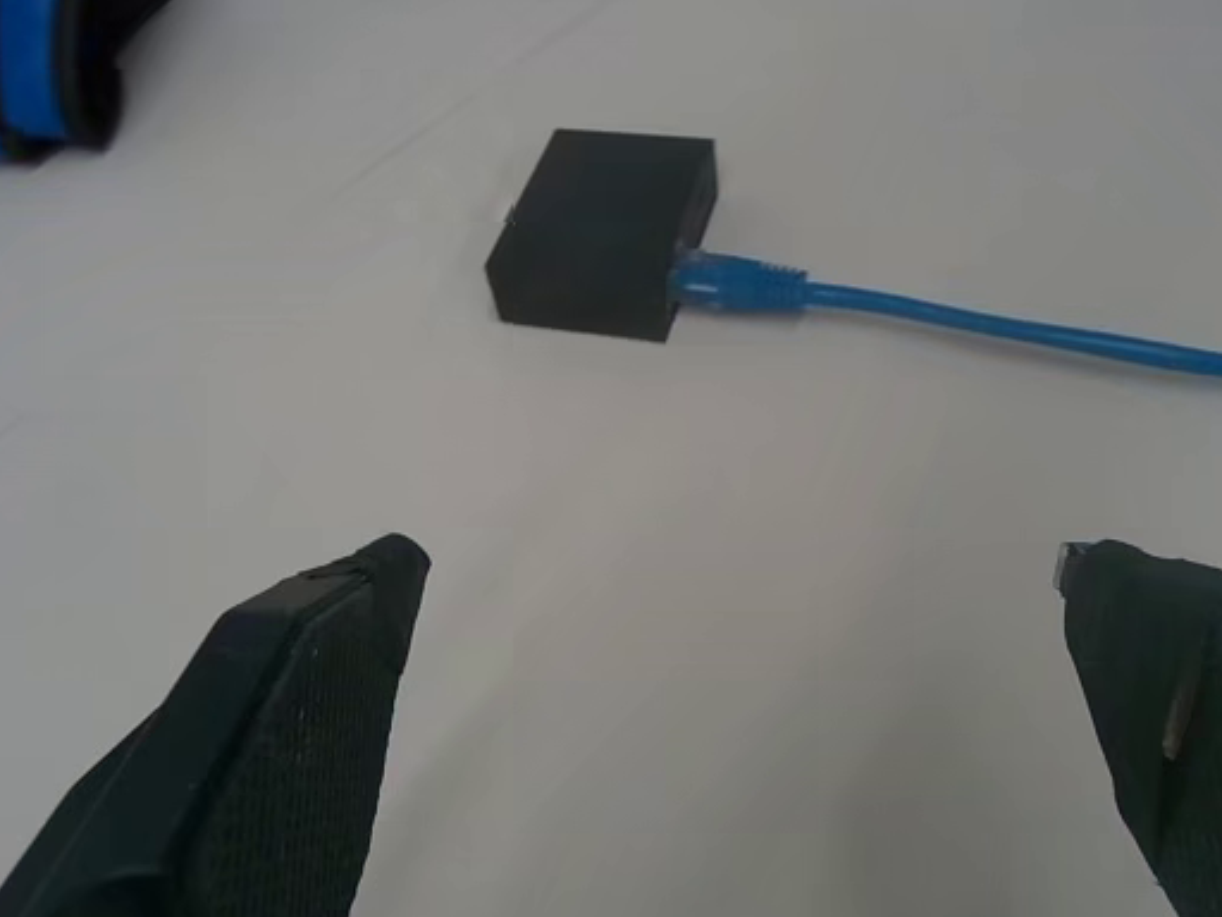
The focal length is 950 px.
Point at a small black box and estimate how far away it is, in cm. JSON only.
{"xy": [609, 208], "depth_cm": 21.7}
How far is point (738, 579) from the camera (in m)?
0.171
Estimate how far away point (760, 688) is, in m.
0.151
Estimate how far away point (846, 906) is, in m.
0.119
